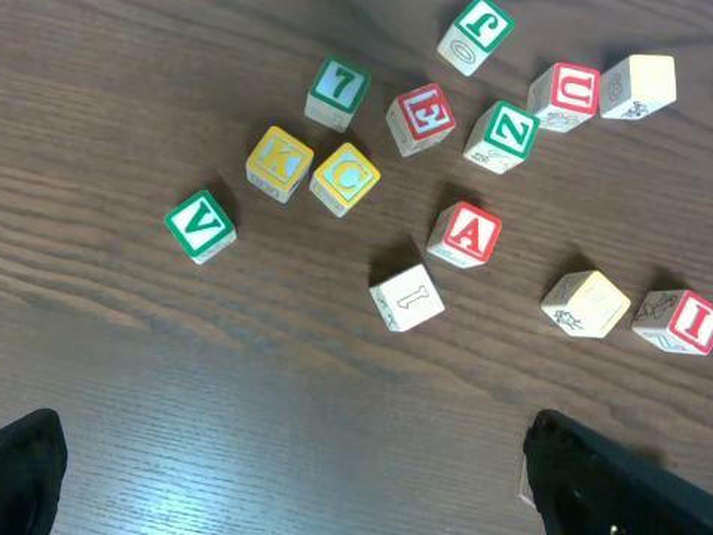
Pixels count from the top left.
To pick up the yellow cube at (345,177), how wide is it across?
Approx. 3.7 cm

Give the depth of the yellow cube at (345,177) relative to the camera.
Approx. 28.3 cm

What's the camera's distance to the wooden cube at (587,305)?
Approx. 28.5 cm

